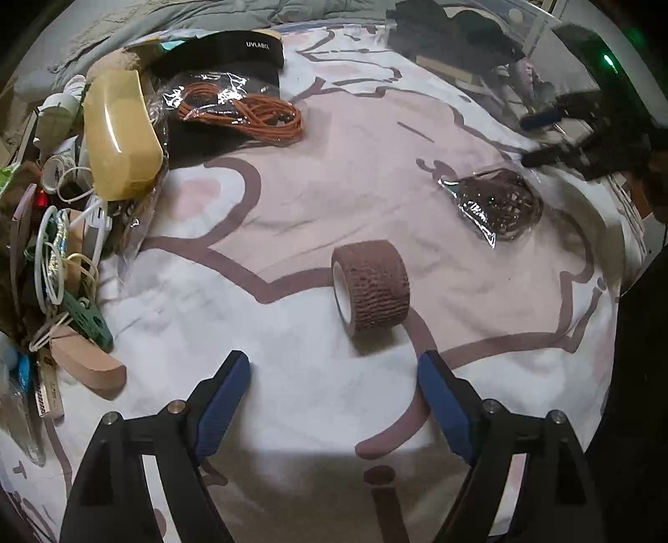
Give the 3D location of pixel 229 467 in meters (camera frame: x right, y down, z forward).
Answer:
(-0.051, 0.090, 0.096)

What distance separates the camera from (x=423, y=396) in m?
0.116

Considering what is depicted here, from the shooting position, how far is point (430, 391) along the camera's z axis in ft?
0.326

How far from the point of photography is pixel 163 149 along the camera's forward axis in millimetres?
140

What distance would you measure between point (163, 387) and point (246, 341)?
0.059 metres

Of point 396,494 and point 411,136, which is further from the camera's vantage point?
point 411,136

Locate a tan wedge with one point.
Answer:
(89, 363)

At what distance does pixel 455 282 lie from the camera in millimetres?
142

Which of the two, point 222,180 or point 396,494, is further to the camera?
point 222,180

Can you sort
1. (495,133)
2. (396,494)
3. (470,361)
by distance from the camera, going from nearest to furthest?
(396,494) → (470,361) → (495,133)

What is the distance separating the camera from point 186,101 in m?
0.141

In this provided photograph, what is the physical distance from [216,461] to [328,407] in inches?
2.60

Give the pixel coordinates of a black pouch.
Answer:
(234, 48)

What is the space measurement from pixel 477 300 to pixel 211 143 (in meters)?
0.227

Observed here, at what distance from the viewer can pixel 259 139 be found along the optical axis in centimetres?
17.6

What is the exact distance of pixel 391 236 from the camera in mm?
153

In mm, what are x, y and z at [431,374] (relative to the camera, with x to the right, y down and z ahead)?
(43, 38, 101)

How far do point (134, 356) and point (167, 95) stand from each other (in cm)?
20.1

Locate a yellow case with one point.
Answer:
(119, 133)

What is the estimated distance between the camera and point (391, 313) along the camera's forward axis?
4.14 inches

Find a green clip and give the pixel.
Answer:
(87, 319)
